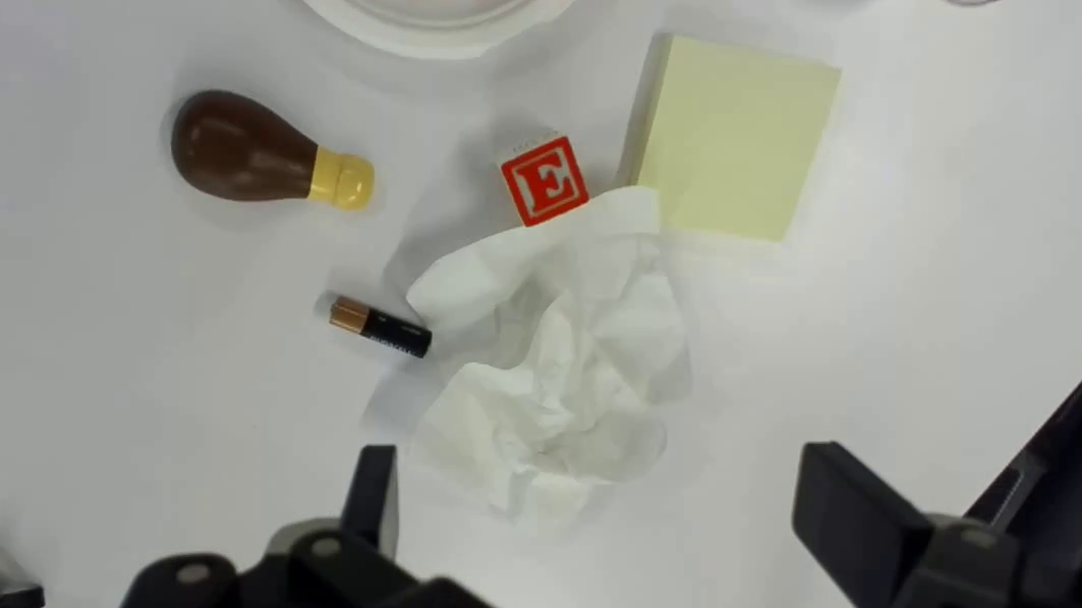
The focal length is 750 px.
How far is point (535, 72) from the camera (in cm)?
31.5
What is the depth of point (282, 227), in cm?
33.5
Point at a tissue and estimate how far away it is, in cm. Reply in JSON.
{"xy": [562, 357], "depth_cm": 36.5}
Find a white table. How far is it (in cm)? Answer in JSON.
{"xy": [162, 427], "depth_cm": 37.1}
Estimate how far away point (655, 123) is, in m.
0.32
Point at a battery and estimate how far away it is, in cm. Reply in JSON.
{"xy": [381, 327], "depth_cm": 34.3}
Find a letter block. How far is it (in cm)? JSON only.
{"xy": [545, 182], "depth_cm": 30.6}
